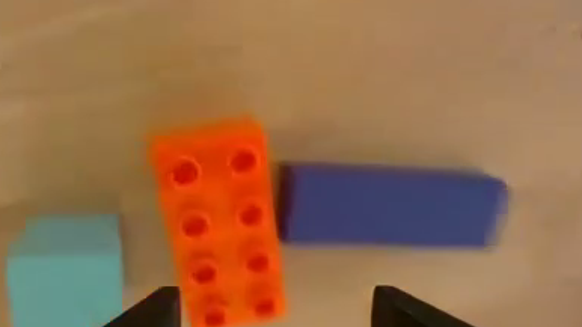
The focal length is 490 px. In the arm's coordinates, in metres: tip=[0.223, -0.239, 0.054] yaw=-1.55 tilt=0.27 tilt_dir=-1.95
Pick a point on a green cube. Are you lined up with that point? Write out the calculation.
Green cube: pixel (64, 276)
Spot straight below the gripper: (210, 207)
Offset right in the image ≈ -0.048 m
Offset up in the image ≈ -0.017 m
Image right, in the arm's axes = (cos(yaw), sin(yaw)) = (cos(-1.55), sin(-1.55)) = (0.021, -1.000)
Image up, in the arm's axes = (-sin(yaw), cos(yaw)) = (1.000, 0.021)
Move = offset right · image right + offset up · image up = -0.048 · (0.021, -1.000) + (-0.017) · (1.000, 0.021) = (-0.018, 0.048) m
Goal = tip + move = (0.223, -0.239) + (-0.018, 0.048) = (0.205, -0.191) m
Distance to move = √((-0.018)² + 0.048²) = 0.051 m
Lined up (within 0.02 m)? 0.051 ≥ 0.02, so no
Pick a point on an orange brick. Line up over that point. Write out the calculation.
Orange brick: pixel (216, 223)
Spot straight below the gripper: (210, 207)
Offset right in the image ≈ 0.003 m
Offset up in the image ≈ -0.006 m
Image right, in the arm's axes = (cos(yaw), sin(yaw)) = (cos(-1.55), sin(-1.55)) = (0.021, -1.000)
Image up, in the arm's axes = (-sin(yaw), cos(yaw)) = (1.000, 0.021)
Move = offset right · image right + offset up · image up = 0.003 · (0.021, -1.000) + (-0.006) · (1.000, 0.021) = (-0.006, -0.003) m
Goal = tip + move = (0.223, -0.239) + (-0.006, -0.003) = (0.217, -0.242) m
Distance to move = √((-0.006)² + (-0.003)²) = 0.007 m
Lined up to begin with (within 0.02 m)? 0.007 < 0.02, so yes
